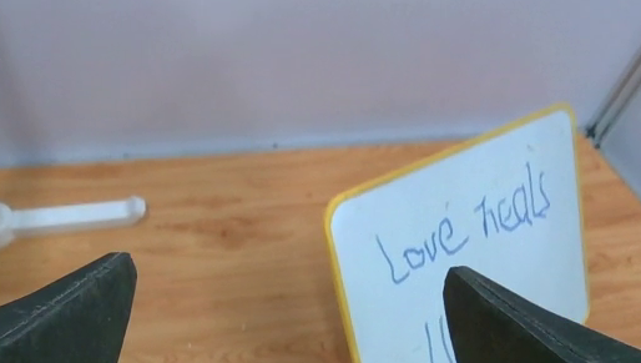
What's the depth to point (245, 262)? About 26.7 in
What's the depth to point (154, 149)? About 31.5 in
What's the depth to point (56, 195)? About 27.7 in
What's the depth to point (114, 182)? About 28.9 in
What's the depth to point (210, 181)? About 30.2 in
What's the depth to point (136, 146)? About 31.0 in
What's the camera depth reading for point (303, 24)? About 28.6 in
